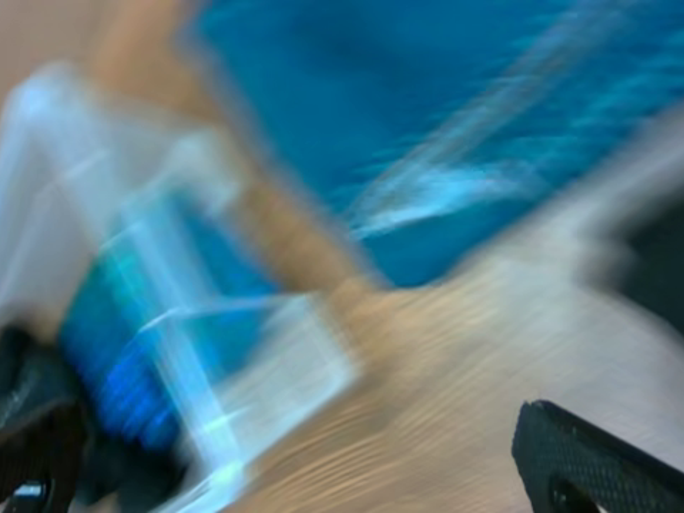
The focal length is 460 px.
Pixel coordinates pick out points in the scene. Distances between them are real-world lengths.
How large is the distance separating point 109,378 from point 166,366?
2.91 inches

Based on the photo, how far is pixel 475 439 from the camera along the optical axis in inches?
10.99

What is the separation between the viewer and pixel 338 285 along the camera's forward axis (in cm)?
32.5

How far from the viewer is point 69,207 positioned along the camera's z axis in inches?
15.14

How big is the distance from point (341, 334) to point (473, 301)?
96 millimetres

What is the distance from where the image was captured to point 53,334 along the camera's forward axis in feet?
1.396

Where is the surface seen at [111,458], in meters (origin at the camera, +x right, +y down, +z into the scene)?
(-0.206, 0.181, 0.396)

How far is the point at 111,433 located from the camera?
0.397m

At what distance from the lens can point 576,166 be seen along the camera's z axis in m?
0.198

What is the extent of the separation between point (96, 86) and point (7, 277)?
0.224 metres

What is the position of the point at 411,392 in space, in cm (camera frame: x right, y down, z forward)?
(4.3, 8.7, 29.9)

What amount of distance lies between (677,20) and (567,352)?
15.3 centimetres

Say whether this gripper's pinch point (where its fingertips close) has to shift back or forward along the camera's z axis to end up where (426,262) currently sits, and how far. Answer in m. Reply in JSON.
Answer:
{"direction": "forward", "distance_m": 0.147}

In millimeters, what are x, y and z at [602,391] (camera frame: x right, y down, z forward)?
(129, 67, 241)

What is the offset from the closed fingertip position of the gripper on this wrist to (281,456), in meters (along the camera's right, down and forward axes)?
(-0.039, 0.125, 0.270)

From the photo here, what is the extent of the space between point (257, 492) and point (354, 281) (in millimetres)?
209

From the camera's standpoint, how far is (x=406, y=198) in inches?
8.71

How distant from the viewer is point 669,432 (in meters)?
0.228

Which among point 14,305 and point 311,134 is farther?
point 14,305

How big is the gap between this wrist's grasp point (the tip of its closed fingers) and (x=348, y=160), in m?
0.153

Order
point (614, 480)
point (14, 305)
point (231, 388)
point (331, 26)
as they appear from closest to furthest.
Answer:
point (614, 480)
point (331, 26)
point (231, 388)
point (14, 305)

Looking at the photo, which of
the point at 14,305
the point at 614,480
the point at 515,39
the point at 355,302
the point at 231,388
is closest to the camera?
the point at 614,480

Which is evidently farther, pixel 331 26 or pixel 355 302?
pixel 355 302

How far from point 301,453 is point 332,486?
0.108 ft

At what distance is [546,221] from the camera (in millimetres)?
249

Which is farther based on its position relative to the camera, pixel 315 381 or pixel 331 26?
pixel 315 381

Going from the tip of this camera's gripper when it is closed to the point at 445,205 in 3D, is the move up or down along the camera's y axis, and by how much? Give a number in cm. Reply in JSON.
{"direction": "up", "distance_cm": 5.8}
